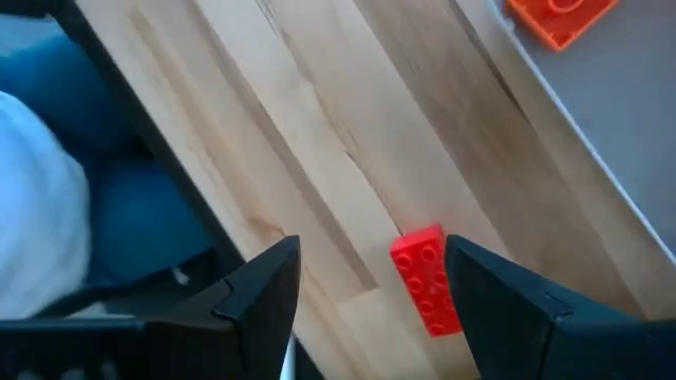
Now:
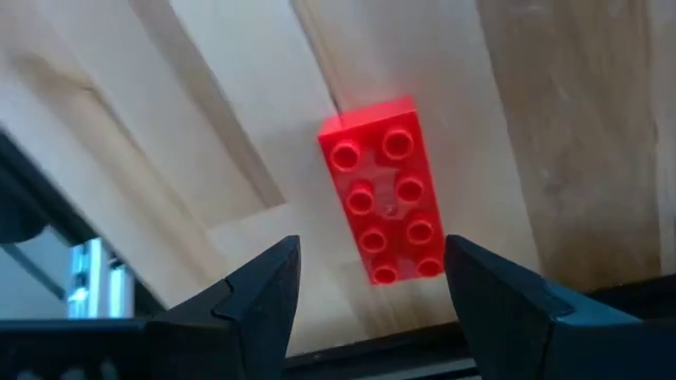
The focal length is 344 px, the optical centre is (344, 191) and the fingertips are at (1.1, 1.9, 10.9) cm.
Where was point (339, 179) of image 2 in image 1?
[403, 273]
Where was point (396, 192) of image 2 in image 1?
[434, 280]
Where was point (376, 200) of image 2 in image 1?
[423, 284]
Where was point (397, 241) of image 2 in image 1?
[439, 308]
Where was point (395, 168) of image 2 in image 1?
[430, 267]
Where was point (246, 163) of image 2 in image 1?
[355, 264]
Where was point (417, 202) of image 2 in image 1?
[445, 285]
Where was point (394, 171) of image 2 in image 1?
[430, 268]
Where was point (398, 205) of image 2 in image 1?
[436, 287]
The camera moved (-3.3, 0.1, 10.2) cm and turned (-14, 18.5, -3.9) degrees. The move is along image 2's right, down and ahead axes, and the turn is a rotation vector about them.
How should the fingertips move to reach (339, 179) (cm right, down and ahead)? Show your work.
Match in image 1: (403, 273)
Lens distortion: small
With the camera's turn undone = (403, 273) rotated by (14, -18.5, 3.9) degrees = (288, 187)
Shift in x = 288 - 339 = -51 px
Pixels from centre = 288 - 344 = -56 px
Depth = (focal length * move right - pixels from centre * move ahead) / shift = (344 * (-3.3) - (-56) * 10.2) / (-51) = (-1135.2 - (-571.2)) / (-51) = -564 / (-51) = 11.1 cm
Right of the camera = (x - centre x) * depth / focal length = (339 - 344) * 11.1 / 344 = -0.2 cm
Down from the camera = (y - centre y) * depth / focal length = (179 - 191) * 11.1 / 344 = -0.4 cm
Offset = (right, down, depth) - fingertips = (-0.2, -0.4, 11.1) - (1.1, 1.9, 10.9) = (-1.3, -2.3, 0.2) cm
Between the fingers? no
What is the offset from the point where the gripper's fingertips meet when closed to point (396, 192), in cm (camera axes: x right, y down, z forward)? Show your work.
Match in image 1: (434, 280)
Lens distortion: small
With the camera's turn undone = (434, 280) rotated by (14, -18.5, 3.9) degrees = (316, 194)
Shift in x = 316 - 396 = -80 px
Pixels from centre = 316 - 344 = -28 px
Depth = (focal length * move right - pixels from centre * move ahead) / shift = (344 * (-3.3) - (-28) * 10.2) / (-80) = (-1135.2 - (-285.6)) / (-80) = -849.6 / (-80) = 10.6 cm
Right of the camera = (x - centre x) * depth / focal length = (396 - 344) * 10.6 / 344 = 1.6 cm
Down from the camera = (y - centre y) * depth / focal length = (192 - 191) * 10.6 / 344 = 0.0 cm
Offset = (right, down, depth) - fingertips = (1.6, 0.0, 10.6) - (1.1, 1.9, 10.9) = (0.5, -1.9, -0.3) cm
Between the fingers? maybe
